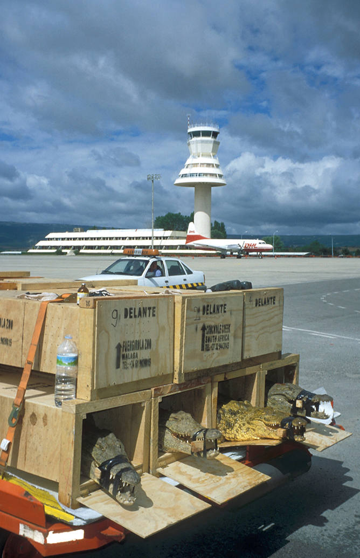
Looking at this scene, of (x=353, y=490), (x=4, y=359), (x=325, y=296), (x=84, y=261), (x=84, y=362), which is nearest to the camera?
(x=84, y=362)

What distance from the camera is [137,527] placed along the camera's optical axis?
3.15 meters

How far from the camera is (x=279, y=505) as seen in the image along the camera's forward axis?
199 inches

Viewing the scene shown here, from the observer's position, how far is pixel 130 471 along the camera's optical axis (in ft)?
11.1

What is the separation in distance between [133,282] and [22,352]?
288cm

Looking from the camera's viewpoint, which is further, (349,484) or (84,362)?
(349,484)

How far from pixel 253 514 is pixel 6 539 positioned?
226 centimetres

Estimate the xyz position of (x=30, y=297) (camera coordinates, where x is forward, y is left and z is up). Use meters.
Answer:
(4.23, 1.10, -0.14)

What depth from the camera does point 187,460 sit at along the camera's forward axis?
4106 millimetres

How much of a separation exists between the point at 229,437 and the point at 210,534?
2.64 ft

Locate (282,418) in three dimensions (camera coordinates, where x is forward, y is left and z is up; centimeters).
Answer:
(434, -77, -106)

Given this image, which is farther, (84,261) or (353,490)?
(84,261)

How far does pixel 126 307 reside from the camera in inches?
147

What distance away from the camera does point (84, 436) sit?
151 inches

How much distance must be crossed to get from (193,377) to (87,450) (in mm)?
994

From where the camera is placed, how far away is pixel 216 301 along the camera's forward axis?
439 centimetres

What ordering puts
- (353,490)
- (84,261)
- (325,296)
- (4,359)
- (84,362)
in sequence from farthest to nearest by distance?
(84,261) > (325,296) > (353,490) > (4,359) > (84,362)

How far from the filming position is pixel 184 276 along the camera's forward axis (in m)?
20.1

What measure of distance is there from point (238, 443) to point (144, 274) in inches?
564

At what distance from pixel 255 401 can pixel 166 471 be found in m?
1.28

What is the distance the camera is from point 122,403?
3.73 metres

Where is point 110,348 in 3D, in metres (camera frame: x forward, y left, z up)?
(3.65, 0.44, -0.44)

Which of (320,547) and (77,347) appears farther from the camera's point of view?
(320,547)
